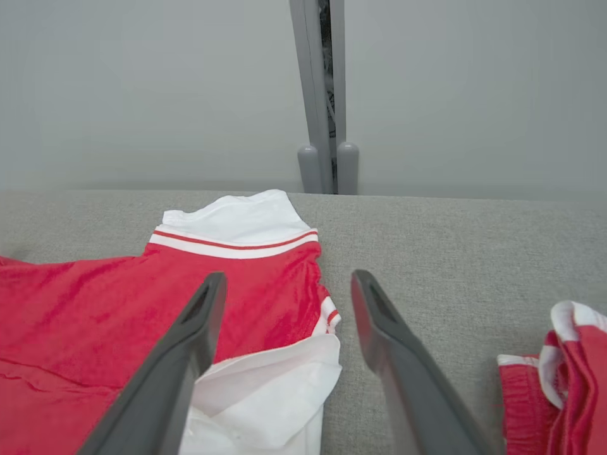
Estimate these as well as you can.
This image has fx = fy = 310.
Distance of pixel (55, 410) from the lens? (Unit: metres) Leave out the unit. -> 0.189
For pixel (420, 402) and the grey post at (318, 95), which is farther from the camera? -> grey post at (318, 95)
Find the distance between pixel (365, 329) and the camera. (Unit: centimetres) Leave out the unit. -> 9.0
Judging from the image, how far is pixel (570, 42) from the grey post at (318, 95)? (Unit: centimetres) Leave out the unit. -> 32.3
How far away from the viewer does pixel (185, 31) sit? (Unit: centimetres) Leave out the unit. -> 45.8
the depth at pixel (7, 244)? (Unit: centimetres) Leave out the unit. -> 33.3
